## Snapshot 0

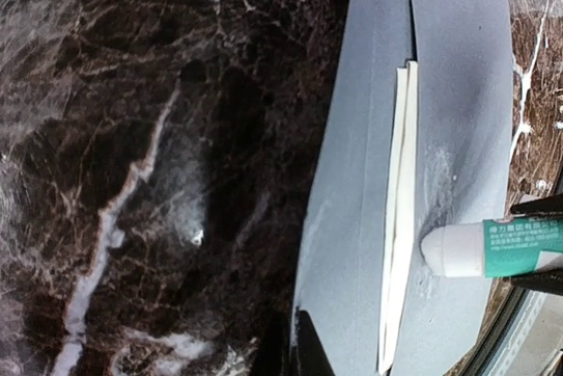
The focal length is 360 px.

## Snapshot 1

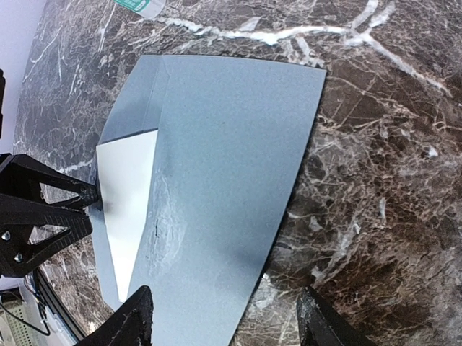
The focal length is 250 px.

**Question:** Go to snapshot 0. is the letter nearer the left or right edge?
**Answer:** Right

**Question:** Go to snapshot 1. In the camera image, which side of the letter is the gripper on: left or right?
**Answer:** Right

